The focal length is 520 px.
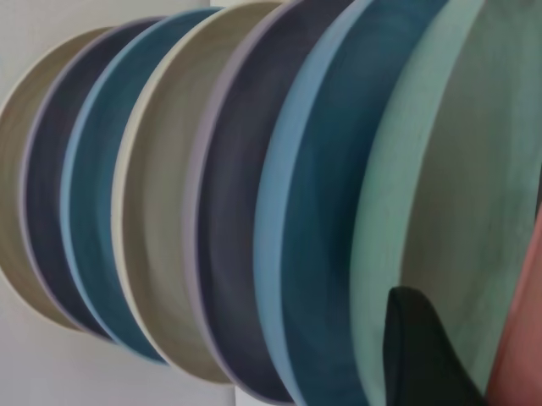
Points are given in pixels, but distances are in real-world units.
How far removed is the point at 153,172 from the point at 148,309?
0.186ft

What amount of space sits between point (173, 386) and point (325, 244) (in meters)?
0.309

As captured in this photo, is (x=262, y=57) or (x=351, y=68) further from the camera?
(x=262, y=57)

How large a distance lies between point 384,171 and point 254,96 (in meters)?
0.067

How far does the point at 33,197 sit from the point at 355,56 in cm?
16.2

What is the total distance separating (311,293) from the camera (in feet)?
0.564

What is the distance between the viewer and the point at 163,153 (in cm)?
21.7

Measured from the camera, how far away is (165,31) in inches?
9.98

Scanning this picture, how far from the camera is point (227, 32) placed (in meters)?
0.238

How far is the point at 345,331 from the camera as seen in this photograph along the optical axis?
17.9 cm

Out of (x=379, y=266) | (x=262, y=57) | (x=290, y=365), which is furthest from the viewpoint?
(x=262, y=57)

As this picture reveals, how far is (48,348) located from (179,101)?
0.719ft

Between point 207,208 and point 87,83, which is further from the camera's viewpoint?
point 87,83

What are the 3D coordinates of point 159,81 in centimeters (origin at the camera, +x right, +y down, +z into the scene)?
(-4.8, -5.3, 21.4)

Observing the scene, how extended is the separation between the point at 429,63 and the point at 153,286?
13.7cm

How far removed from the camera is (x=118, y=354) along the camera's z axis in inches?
15.34

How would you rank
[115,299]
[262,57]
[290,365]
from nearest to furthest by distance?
[290,365], [262,57], [115,299]

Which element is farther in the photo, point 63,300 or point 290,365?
point 63,300

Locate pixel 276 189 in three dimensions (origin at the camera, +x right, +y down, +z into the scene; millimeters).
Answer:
(0, -6, 171)

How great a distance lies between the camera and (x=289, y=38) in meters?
0.208

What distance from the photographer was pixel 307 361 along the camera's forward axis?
17.4cm

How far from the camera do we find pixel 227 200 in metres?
0.191

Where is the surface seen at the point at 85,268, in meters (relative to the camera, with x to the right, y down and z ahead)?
(-0.084, 0.026, 0.228)
